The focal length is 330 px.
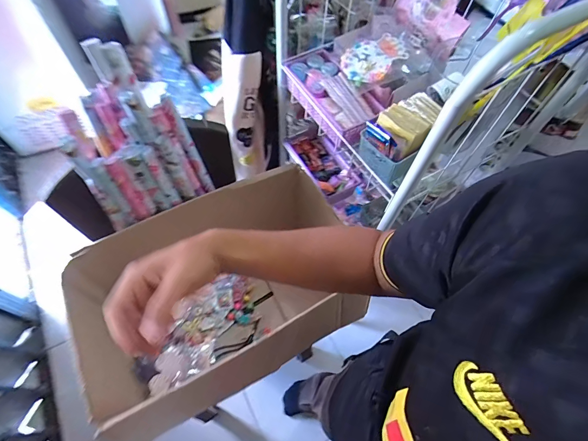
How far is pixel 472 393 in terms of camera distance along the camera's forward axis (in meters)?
0.20

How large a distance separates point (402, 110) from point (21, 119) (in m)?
1.77

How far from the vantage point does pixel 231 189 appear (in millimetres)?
842

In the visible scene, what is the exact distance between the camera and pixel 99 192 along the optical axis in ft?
2.10

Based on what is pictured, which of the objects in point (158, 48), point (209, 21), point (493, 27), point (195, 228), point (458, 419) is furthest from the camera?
point (209, 21)

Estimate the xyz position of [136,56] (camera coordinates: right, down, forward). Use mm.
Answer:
(-853, -888, 1779)

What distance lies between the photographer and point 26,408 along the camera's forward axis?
3.591 ft

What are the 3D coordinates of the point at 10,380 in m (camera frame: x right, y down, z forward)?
(-0.994, 0.560, 1.152)

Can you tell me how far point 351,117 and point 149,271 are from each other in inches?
20.98

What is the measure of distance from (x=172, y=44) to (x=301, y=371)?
1.84m

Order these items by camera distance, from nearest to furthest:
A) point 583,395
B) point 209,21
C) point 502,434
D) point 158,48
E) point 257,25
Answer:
point 583,395
point 502,434
point 257,25
point 158,48
point 209,21

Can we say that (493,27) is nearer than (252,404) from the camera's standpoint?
Yes

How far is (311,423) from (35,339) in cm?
112.7

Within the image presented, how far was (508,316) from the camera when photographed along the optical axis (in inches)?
7.31

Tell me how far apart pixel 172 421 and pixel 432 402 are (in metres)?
0.57

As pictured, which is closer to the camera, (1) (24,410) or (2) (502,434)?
(2) (502,434)

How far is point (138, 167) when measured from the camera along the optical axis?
0.64m

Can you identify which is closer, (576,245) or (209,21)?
(576,245)

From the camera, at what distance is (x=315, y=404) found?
1.16m

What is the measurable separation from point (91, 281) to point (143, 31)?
63.98 inches

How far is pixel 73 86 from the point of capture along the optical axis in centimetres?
152.6

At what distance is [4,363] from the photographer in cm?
107.0

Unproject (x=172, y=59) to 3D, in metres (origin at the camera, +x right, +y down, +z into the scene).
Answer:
(-0.689, -0.910, 1.866)
